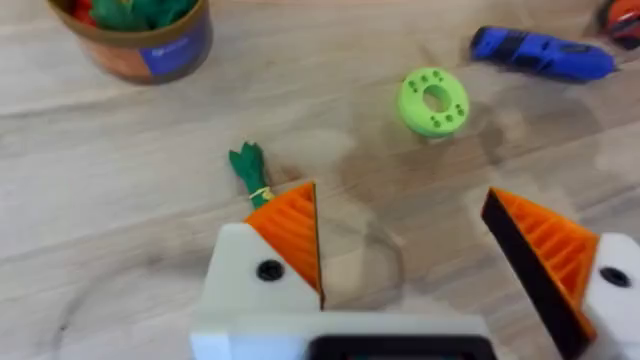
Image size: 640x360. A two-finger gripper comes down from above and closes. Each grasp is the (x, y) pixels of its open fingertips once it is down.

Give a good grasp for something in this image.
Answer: [[430, 107], [458, 137]]

